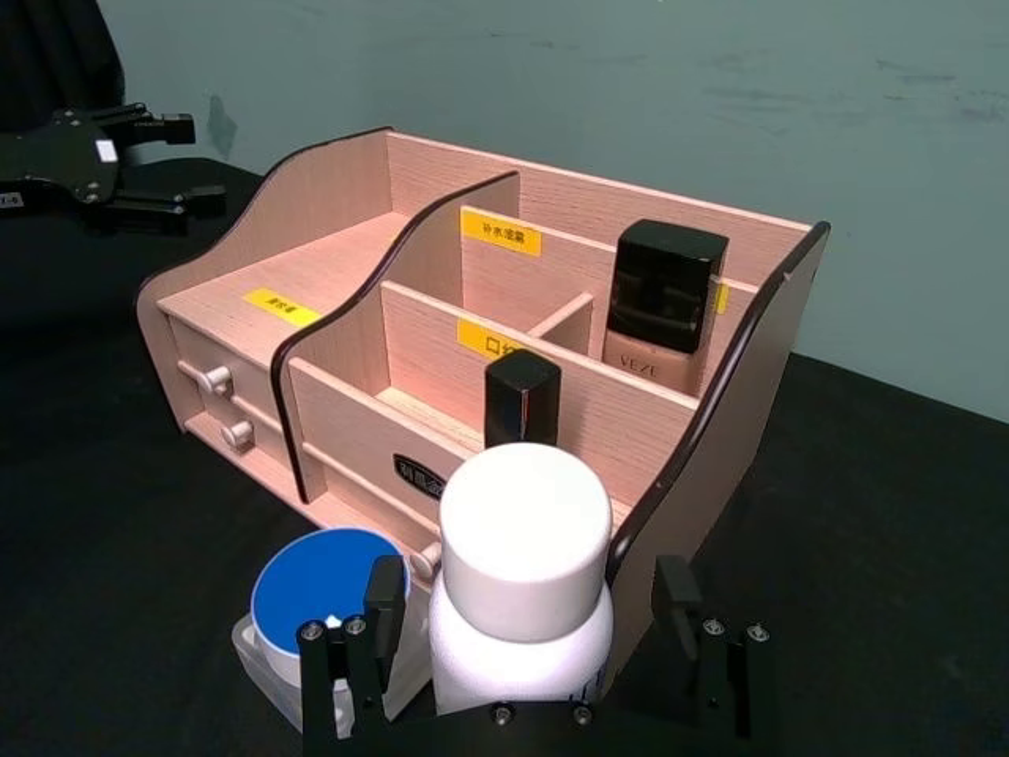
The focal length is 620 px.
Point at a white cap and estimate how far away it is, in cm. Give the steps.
Position in the image: (527, 519)
Opposite edges: (525, 443), (525, 641)
Span in the image = 641 - 443 = 198 px
Actual span ≈ 4.0 cm
Distance = focal length * actual span / span in the image = 620 * 4.0 / 198 = 12.5 cm
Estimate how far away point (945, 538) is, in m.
0.302
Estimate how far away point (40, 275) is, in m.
0.531
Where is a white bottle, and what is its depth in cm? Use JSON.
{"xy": [521, 598], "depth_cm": 11.7}
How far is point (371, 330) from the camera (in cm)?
29.8
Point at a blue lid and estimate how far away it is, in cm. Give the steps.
Position in the image: (317, 576)
Opposite edges: (255, 622), (386, 540)
Span in the image = sqrt((386 - 255)^2 + (622 - 540)^2) = 155 px
Actual span ≈ 5.4 cm
Distance = focal length * actual span / span in the image = 620 * 5.4 / 155 = 21.6 cm
